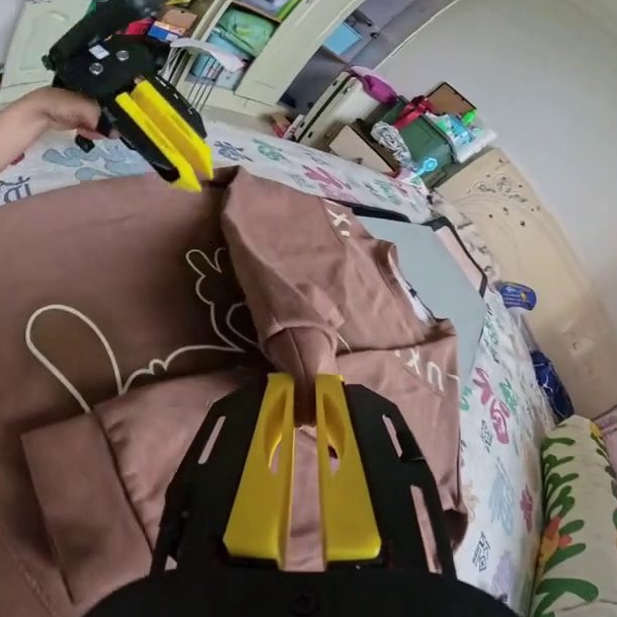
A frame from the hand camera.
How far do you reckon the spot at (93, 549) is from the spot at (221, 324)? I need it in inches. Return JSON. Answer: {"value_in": 8.8}
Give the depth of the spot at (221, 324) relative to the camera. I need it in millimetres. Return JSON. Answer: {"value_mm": 282}
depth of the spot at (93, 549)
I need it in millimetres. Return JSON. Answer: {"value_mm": 100}
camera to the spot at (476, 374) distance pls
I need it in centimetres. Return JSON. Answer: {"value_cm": 67.6}
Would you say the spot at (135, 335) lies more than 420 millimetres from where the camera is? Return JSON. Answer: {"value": false}
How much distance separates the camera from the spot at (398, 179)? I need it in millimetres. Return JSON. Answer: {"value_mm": 1643}
